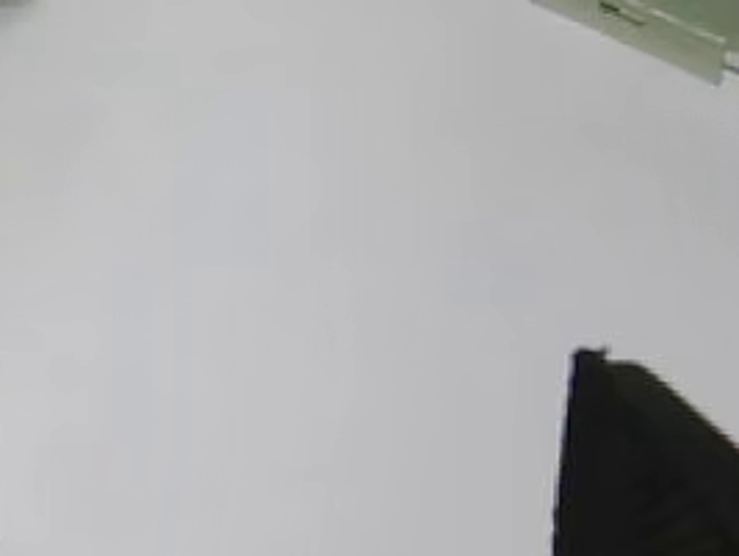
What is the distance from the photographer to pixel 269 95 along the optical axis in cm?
36.1

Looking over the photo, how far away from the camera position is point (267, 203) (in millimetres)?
356

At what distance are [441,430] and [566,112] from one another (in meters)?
0.085

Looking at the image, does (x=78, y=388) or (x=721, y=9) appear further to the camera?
(x=78, y=388)

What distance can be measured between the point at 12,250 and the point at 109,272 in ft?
0.100

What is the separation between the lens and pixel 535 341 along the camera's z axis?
334 mm

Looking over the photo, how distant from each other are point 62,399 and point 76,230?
46 mm

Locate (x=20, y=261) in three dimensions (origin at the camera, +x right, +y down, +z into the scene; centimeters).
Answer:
(-9.6, -0.4, 37.0)

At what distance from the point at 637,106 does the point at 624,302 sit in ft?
0.160

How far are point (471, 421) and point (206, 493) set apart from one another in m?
0.070

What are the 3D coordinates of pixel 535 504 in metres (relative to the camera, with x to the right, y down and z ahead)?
(0.039, 0.053, 0.328)

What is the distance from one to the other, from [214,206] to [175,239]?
0.014 metres

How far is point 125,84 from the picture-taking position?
0.372 metres

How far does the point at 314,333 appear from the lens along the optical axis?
1.139 feet

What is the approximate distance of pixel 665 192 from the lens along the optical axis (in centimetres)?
33.3

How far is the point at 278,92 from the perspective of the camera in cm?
36.1

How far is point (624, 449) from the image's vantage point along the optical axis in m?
0.104

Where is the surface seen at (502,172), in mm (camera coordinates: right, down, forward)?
(33, -27, 343)

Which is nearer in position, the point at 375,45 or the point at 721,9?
the point at 721,9

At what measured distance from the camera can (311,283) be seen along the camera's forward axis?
35.0cm
